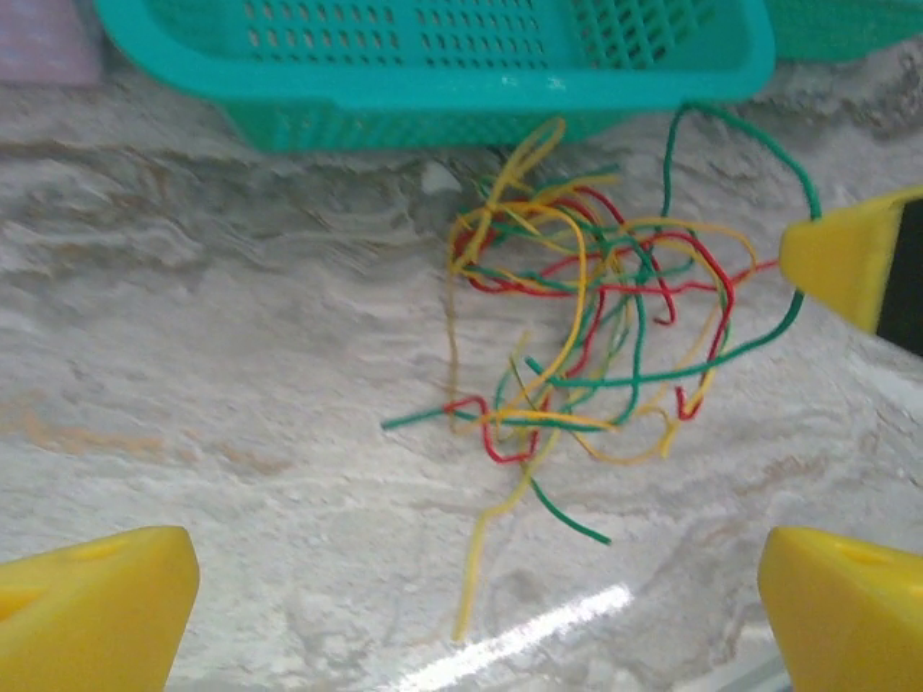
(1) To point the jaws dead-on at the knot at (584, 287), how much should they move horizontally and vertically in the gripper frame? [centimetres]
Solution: Right by 5.9 centimetres and down by 3.1 centimetres.
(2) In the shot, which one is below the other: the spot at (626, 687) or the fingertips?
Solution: The spot at (626, 687).
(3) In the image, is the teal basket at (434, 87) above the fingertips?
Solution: Yes.
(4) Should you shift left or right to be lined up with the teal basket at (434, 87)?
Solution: Left.
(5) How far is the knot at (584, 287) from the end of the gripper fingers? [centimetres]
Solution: 23.0 centimetres.
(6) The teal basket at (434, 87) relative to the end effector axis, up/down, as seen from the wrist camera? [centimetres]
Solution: Up by 6.9 centimetres.
